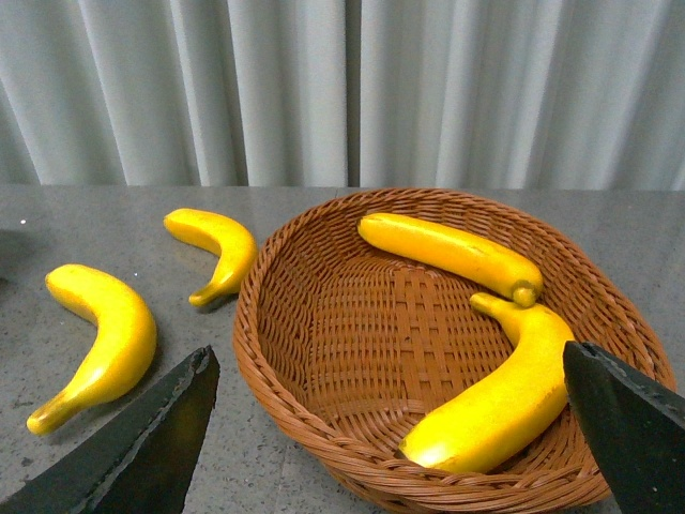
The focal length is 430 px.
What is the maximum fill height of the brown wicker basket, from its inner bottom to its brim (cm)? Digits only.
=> 5.6
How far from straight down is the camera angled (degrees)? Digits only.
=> 61
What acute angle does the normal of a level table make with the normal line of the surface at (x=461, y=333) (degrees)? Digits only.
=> 2
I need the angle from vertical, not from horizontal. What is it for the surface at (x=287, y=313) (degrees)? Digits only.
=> 34
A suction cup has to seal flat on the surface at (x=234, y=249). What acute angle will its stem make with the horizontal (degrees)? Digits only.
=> 78
